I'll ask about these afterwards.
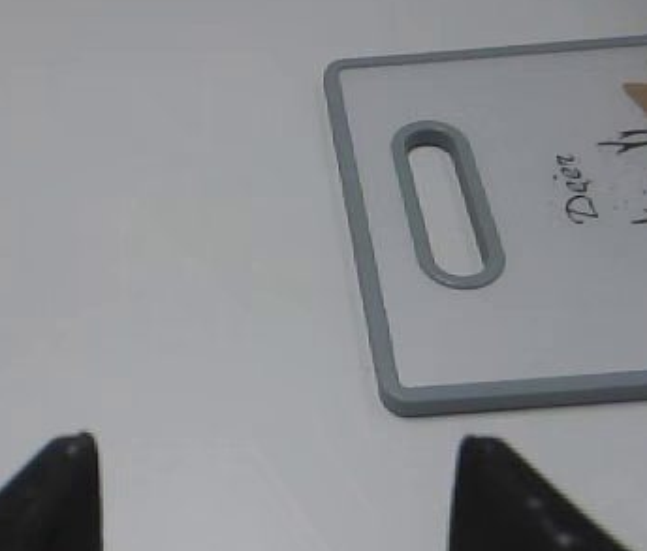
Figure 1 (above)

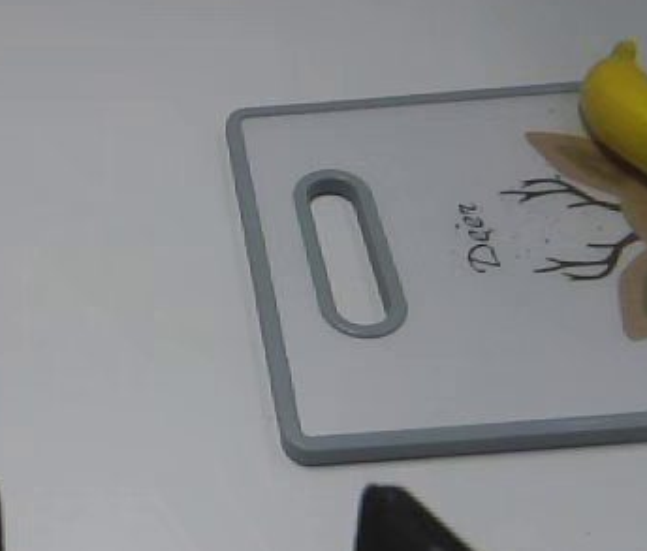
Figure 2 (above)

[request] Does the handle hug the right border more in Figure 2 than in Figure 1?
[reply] No
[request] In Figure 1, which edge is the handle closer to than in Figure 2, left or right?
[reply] Right
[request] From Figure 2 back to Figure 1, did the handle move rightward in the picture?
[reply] Yes
